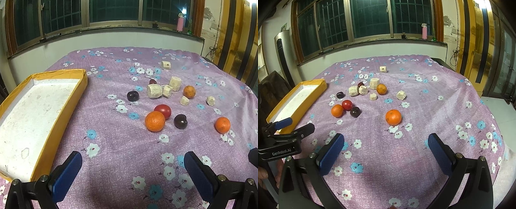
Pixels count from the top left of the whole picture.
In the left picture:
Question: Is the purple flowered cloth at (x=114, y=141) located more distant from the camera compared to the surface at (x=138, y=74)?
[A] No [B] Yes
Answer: [A] No

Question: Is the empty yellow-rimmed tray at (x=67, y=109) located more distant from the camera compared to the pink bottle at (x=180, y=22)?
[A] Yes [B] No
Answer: [B] No

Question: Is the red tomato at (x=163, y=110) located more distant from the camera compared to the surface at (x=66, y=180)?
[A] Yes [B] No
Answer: [A] Yes

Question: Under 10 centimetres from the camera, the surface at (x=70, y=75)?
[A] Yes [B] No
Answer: [B] No

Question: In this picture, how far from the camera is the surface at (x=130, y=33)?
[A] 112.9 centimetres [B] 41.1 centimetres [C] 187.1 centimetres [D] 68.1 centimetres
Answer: [A] 112.9 centimetres

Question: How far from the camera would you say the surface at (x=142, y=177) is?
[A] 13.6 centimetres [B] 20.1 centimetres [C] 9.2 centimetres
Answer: [A] 13.6 centimetres

